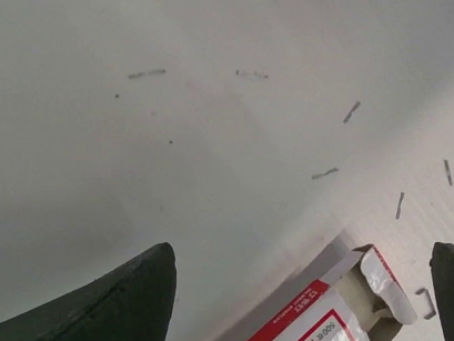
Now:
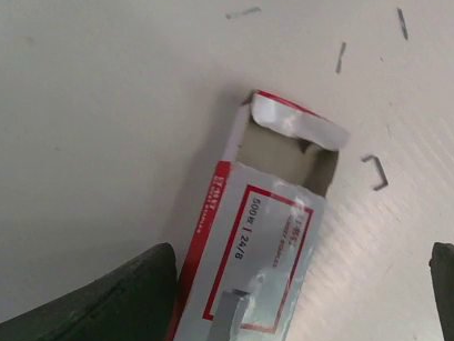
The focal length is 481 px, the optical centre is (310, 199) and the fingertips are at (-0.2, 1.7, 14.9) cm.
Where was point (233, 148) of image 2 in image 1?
[334, 276]
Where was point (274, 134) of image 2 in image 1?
[364, 285]
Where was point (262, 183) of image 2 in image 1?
[343, 314]
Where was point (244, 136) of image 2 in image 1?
[346, 273]
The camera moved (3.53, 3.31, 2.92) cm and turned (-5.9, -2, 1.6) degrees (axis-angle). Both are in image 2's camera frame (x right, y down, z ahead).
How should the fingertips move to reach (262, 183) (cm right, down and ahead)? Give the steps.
Match in image 1: (343, 314)
Lens distortion: small
With the camera's turn undone = (343, 314) rotated by (5.9, 2, -1.6) degrees = (362, 262)
Shift in x = 362 - 262 = 100 px
Pixels from centre = 362 - 310 = 52 px
Depth = (focal length * move right - pixels from centre * move ahead) / shift = (481 * 3.53 - 52 * 2.92) / 100 = (1697.93 - 151.84) / 100 = 1546.09 / 100 = 15.5 cm
Right of the camera = (x - centre x) * depth / focal length = (262 - 310) * 15.5 / 481 = -1.5 cm
Down from the camera = (y - centre y) * depth / focal length = (183 - 199) * 15.5 / 481 = -0.5 cm
From the fingertips = (right, down, depth) - fingertips = (-1.5, -0.5, 15.5) - (-0.2, 1.7, 14.9) = (-1.3, -2.2, 0.6) cm
Between the fingers? no
